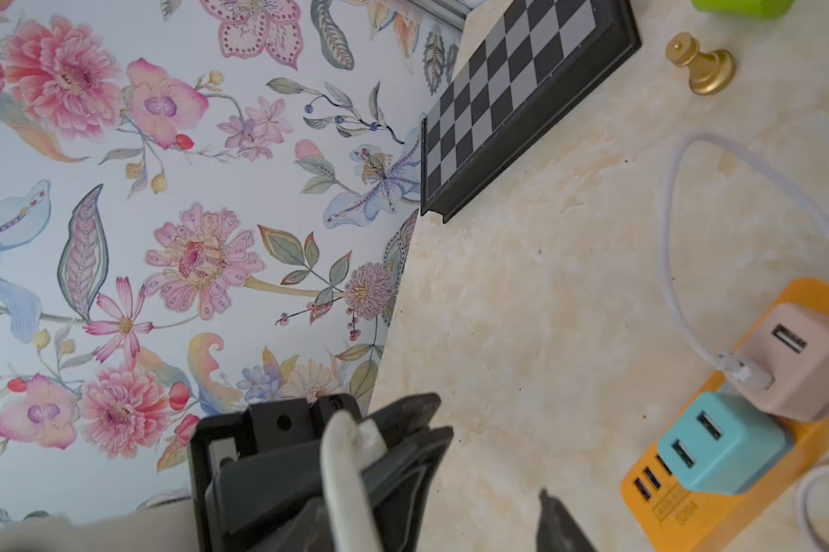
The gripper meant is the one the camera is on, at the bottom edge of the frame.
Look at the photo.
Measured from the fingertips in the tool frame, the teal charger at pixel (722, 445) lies 125 mm right, 62 mm down and 83 mm forward.
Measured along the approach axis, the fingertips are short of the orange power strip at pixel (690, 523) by 98 mm.
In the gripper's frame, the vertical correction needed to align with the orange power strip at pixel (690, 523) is 131 mm down.
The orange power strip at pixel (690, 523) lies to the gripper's right.
